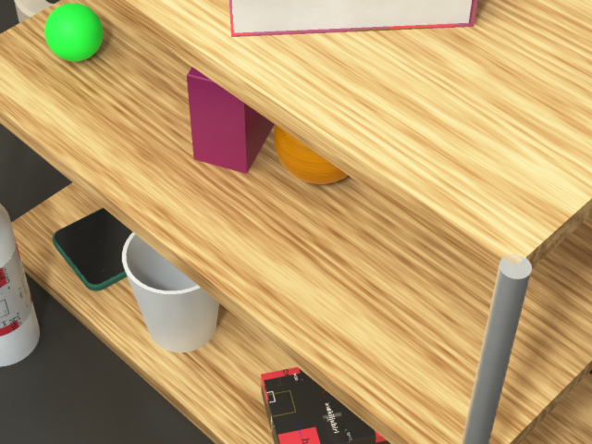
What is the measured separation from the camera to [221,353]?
0.95m

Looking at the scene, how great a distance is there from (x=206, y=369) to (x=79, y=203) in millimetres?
216

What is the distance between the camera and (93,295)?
98.4 cm

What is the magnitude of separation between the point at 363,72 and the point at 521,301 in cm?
14.6

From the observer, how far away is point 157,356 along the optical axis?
0.94 metres

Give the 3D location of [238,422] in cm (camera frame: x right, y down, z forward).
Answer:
(-4.4, 15.4, 90.4)

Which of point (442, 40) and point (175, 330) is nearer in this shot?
point (442, 40)

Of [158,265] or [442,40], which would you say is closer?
[442,40]

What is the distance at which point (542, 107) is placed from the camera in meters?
0.57

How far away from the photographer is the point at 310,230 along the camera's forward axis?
775mm

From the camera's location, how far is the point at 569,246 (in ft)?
2.52

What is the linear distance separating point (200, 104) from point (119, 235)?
274 millimetres

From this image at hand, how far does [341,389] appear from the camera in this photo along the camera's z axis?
69.5 centimetres

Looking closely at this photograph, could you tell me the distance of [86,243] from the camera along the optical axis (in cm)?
101.1

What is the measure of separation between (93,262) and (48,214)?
0.259 feet

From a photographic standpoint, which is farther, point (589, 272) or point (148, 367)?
point (148, 367)

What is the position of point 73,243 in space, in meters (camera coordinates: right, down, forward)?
(-0.191, 0.019, 1.011)

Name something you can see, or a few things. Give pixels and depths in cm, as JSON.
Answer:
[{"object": "ball", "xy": [73, 31], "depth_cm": 85.4}]
